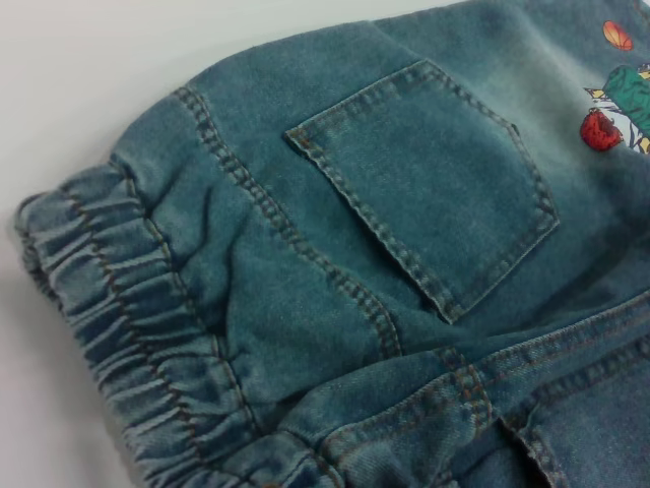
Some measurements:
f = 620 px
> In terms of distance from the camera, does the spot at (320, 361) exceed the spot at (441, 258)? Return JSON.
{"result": false}
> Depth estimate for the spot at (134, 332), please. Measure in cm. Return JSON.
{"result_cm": 24.0}
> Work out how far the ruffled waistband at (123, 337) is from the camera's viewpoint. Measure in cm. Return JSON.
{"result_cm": 23.8}
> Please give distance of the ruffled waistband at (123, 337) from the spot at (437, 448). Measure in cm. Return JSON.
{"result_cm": 13.0}
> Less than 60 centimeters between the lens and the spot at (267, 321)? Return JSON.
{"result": true}
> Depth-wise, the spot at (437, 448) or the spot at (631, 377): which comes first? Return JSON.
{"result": "spot at (437, 448)"}
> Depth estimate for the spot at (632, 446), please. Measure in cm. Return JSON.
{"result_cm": 30.1}
